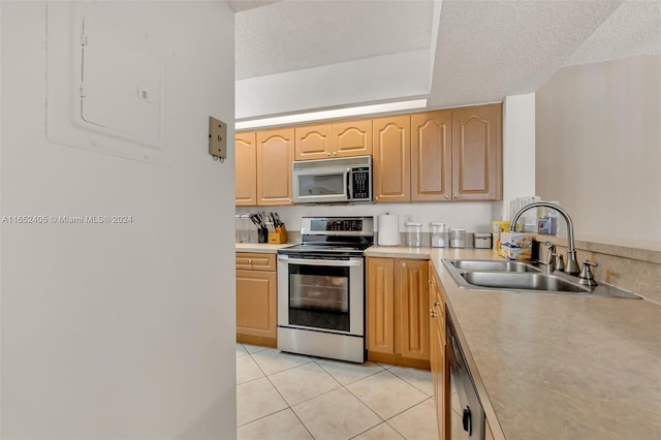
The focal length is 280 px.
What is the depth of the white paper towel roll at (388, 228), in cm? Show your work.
Edge pixels: (388, 213), (388, 246)
Actual span ~ 30.6 cm
Span in the image = 246 - 213 = 33 px
Depth = focal length * actual span / span in the image = 280 * 30.6 / 33 = 259.6 cm
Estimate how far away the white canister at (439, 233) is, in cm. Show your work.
Edge pixels: (438, 222), (438, 247)
Actual span ~ 23.1 cm
Span in the image = 247 - 222 = 25 px
Depth = focal length * actual span / span in the image = 280 * 23.1 / 25 = 258.7 cm
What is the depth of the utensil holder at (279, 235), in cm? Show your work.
Edge pixels: (282, 223), (282, 243)
Actual span ~ 21.2 cm
Span in the image = 243 - 223 = 20 px
Depth = focal length * actual span / span in the image = 280 * 21.2 / 20 = 296.8 cm
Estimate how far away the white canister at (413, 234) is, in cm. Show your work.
Edge pixels: (413, 221), (413, 247)
Actual span ~ 24.2 cm
Span in the image = 247 - 221 = 26 px
Depth = focal length * actual span / span in the image = 280 * 24.2 / 26 = 260.6 cm
